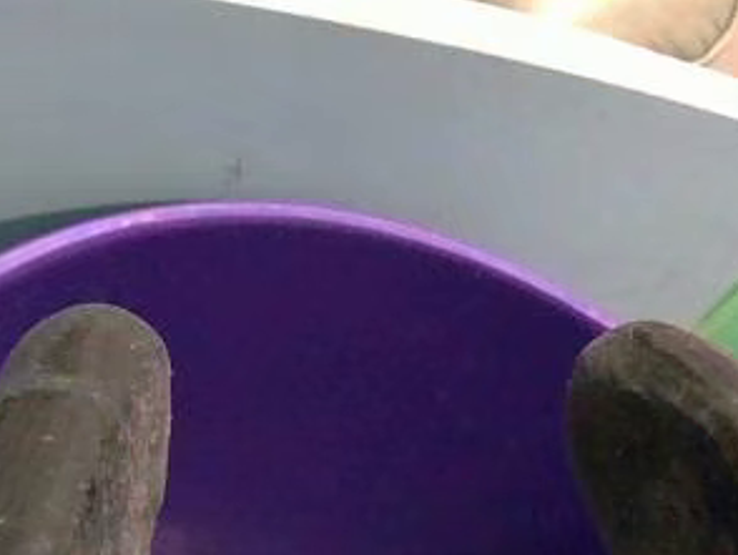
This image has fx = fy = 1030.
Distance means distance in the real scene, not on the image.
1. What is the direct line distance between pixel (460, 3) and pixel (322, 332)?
0.102 m
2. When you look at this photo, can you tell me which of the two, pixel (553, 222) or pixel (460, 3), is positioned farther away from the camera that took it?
pixel (553, 222)
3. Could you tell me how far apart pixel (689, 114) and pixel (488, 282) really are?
0.089 m
